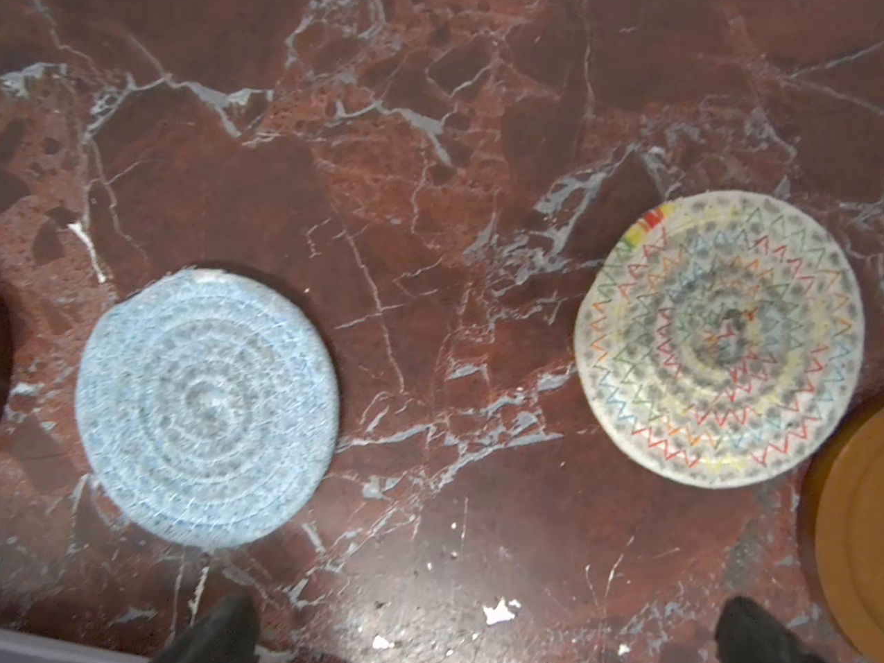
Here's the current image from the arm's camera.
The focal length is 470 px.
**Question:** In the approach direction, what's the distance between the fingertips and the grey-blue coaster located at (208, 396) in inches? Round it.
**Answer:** 4 inches

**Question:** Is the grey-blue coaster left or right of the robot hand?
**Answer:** left

